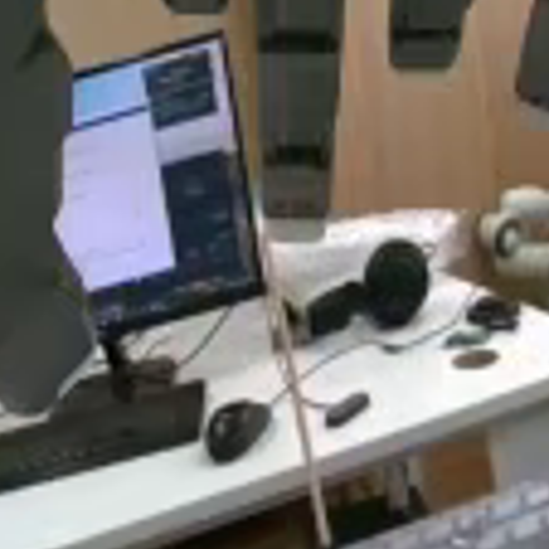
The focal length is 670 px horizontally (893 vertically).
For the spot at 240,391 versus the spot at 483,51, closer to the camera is the spot at 240,391.
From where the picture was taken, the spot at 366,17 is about 2.62 meters away.
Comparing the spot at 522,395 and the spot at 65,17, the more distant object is the spot at 65,17.
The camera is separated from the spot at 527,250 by 2.69 meters.
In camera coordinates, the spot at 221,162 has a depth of 1.06 meters.
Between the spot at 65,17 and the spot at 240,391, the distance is 2.01 meters.
